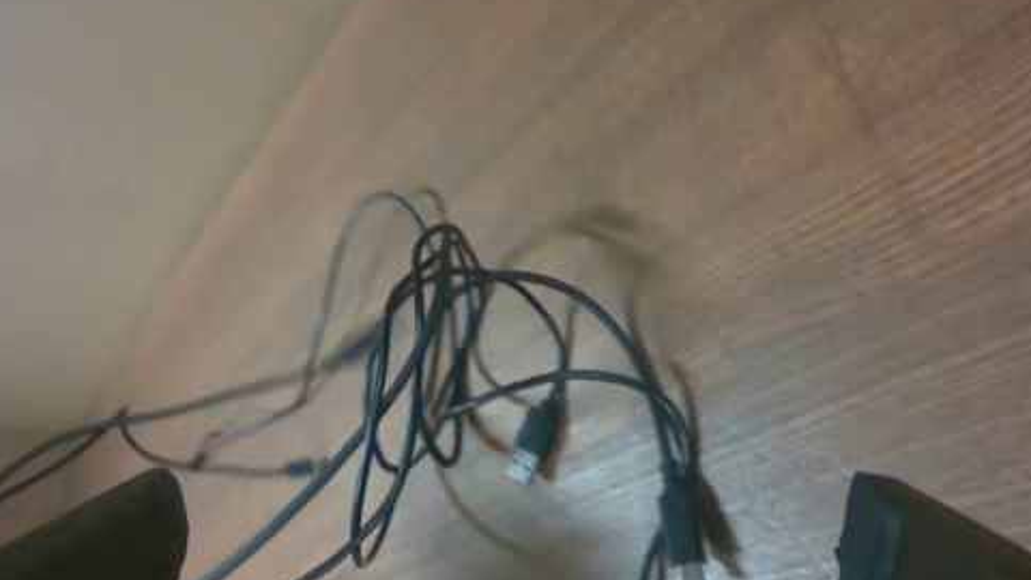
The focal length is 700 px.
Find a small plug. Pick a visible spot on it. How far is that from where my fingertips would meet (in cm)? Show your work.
Where the fingertips would meet: pixel (522, 507), depth ≈ 9.5 cm
Small plug: pixel (538, 432), depth ≈ 29.3 cm
Forward = object depth - fingertip depth = 29.3 - 9.5 = 19.8 cm
Right of the fingertips ≈ 0.6 cm
Down from the fingertips ≈ 4.1 cm
Total distance = √(forward² + right² + down²) = √(19.8² + 0.6² + 4.1²) = 20.2 cm
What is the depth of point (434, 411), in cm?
35.6
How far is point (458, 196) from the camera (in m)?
0.38
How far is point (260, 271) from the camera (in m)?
0.57
